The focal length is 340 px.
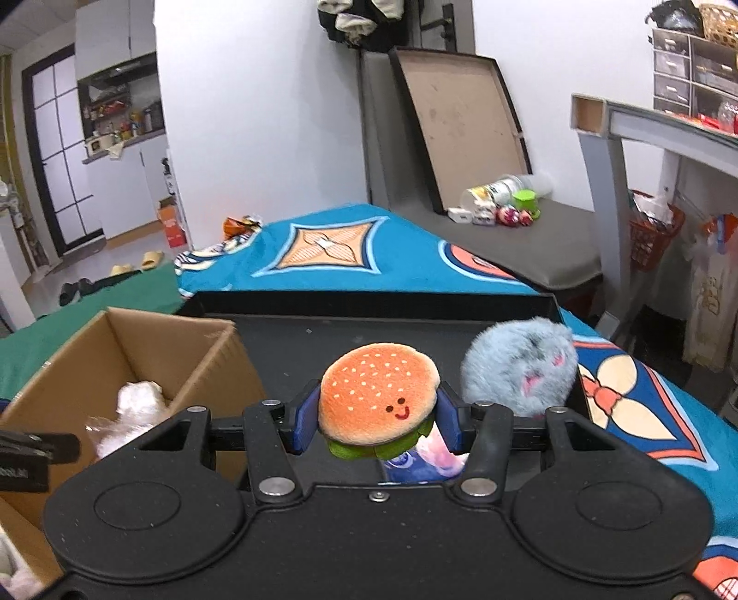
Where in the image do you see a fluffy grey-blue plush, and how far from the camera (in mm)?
(521,369), 199 mm

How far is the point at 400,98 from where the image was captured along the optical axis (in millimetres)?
665

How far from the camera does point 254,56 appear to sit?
43.70 inches

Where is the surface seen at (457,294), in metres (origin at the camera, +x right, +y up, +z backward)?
(0.073, 0.009, -0.319)

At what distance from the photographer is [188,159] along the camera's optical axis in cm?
121.0

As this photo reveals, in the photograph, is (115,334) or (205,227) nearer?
(115,334)

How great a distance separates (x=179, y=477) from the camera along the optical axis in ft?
0.170

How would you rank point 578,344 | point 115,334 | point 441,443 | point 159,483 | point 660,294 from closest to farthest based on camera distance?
point 159,483 → point 441,443 → point 115,334 → point 578,344 → point 660,294

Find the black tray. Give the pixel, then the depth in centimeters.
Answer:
(369, 303), 34.1 centimeters

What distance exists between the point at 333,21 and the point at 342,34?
0.086 metres

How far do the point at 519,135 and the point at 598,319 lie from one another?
1.758 feet

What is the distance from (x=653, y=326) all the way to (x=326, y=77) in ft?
5.076

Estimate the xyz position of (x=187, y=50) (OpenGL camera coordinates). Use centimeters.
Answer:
(-78.9, 103.9, -95.5)

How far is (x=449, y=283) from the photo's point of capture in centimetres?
40.0

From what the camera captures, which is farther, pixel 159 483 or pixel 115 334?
pixel 115 334

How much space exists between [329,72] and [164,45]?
2.517 ft

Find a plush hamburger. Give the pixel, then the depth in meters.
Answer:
(378, 399), 0.121 meters

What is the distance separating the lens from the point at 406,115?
67.7 centimetres

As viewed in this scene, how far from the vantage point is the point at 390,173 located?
0.707 metres

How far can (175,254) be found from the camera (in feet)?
5.708
